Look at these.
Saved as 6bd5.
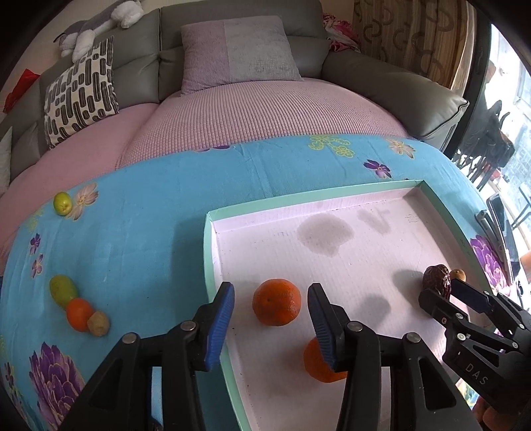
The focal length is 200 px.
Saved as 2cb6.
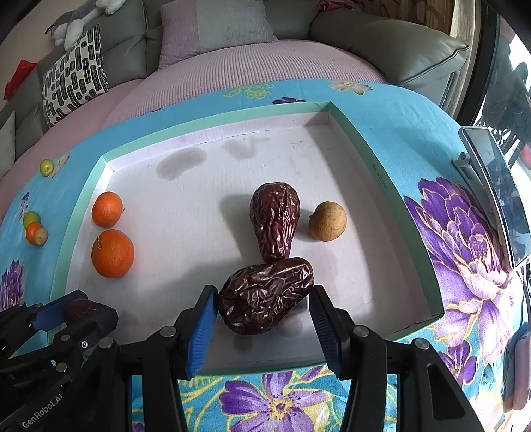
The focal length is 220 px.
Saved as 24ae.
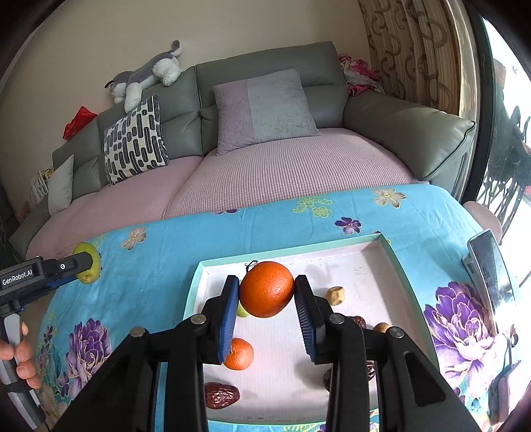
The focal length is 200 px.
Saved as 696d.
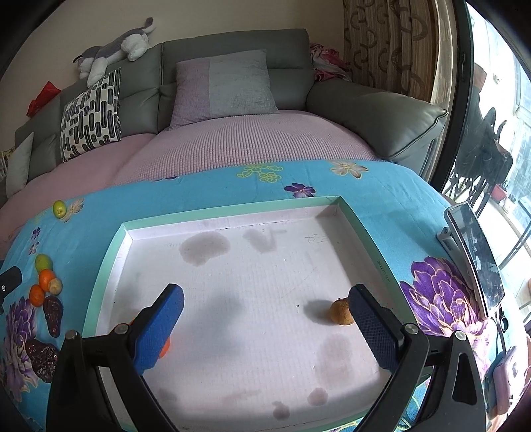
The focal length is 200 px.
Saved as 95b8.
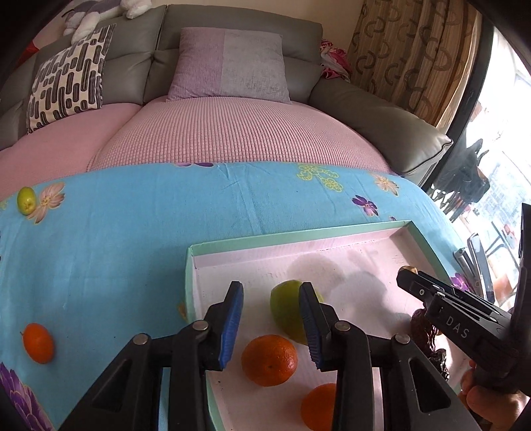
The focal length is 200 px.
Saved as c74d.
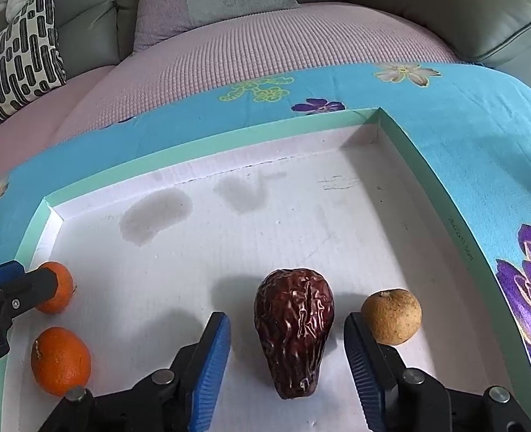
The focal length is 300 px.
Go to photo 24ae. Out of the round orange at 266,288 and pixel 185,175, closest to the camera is the round orange at 266,288.
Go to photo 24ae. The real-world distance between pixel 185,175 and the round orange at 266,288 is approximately 79.0 cm.
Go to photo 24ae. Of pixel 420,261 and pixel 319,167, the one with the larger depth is pixel 319,167.
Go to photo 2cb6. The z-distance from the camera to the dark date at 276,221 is 13.4 cm.
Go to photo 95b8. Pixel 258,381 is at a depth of 10.3 cm.
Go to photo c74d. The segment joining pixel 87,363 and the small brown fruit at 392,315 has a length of 15.4 cm.
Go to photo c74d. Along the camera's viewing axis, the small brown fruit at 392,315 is 10.8 cm out.
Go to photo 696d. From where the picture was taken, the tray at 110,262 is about 18.5 cm away.
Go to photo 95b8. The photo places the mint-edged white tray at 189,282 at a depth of 12.9 cm.
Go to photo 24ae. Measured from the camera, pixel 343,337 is 6.7 cm away.
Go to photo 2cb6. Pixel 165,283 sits 14.2 cm from the camera.
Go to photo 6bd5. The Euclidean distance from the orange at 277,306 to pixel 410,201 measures 24.1 cm.
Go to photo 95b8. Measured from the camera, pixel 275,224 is 22.1 cm away.
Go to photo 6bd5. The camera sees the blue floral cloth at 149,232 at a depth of 20.2 cm.
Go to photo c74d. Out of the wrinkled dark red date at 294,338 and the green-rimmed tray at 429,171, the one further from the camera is the green-rimmed tray.
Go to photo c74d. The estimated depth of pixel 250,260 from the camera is 16.6 cm.
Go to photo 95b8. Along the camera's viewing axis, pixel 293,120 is 45.8 cm out.
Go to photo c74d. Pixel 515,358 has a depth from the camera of 8.1 cm.
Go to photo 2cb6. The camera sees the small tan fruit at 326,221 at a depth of 13.4 cm.
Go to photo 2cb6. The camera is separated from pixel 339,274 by 13.5 cm.
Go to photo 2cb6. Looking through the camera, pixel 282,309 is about 10.7 cm away.
